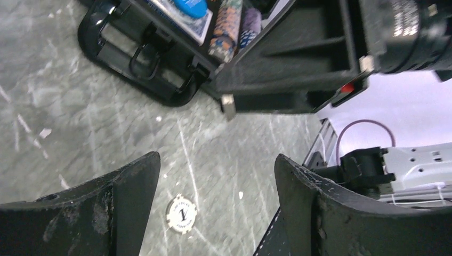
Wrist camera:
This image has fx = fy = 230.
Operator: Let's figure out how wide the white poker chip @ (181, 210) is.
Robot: 0.036m
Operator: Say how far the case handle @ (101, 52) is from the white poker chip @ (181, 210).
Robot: 0.189m
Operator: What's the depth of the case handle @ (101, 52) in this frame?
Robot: 0.231m
